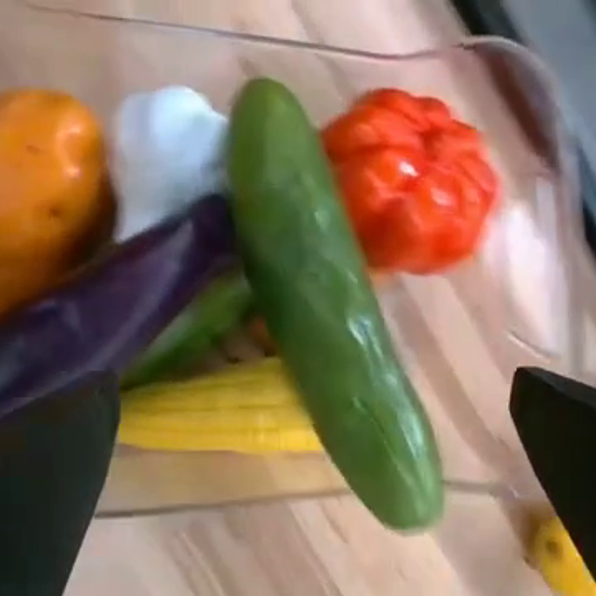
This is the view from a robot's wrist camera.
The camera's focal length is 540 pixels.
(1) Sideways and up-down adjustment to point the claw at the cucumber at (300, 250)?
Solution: 2 millimeters left; 9 millimeters up
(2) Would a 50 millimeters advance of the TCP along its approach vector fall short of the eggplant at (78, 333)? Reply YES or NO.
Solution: YES
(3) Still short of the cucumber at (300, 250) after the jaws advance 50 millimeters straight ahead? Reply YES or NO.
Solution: YES
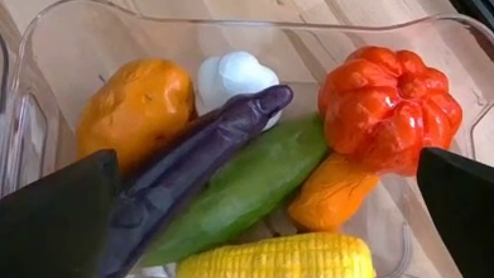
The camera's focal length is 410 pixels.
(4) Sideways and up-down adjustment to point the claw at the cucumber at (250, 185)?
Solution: 2 millimeters left; 85 millimeters down
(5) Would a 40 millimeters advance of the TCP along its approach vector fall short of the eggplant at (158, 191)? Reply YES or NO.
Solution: YES
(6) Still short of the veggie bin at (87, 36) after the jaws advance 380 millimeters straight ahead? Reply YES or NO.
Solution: NO
